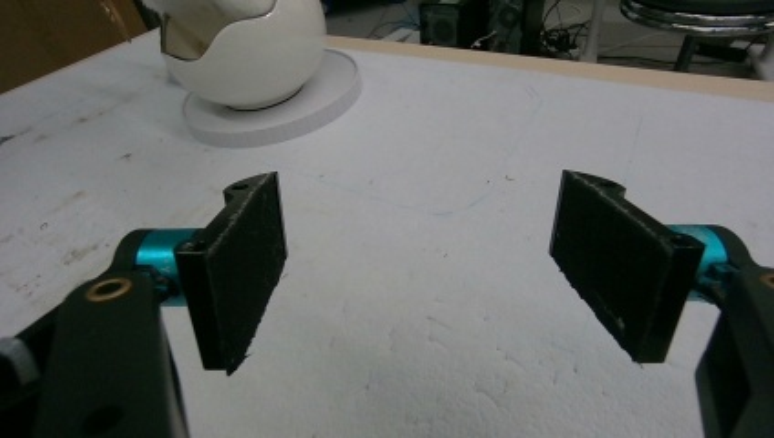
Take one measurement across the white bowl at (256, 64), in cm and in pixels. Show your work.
Real size ≈ 12.0 cm
Opposite edges: (171, 70), (324, 44)
Size in pixels = √((324 - 171)² + (70 - 44)²) = 155 px
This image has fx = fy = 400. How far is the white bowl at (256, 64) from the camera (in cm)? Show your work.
Depth = focal length · real size / size in pixels = 400 · 12.0 / 155 = 31.0 cm
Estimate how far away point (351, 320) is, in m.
0.195
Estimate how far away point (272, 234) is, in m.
0.106
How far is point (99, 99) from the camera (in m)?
0.440
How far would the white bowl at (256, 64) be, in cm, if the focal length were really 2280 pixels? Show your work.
Depth = focal length · real size / size in pixels = 2280 · 12.0 / 155 = 176.5 cm
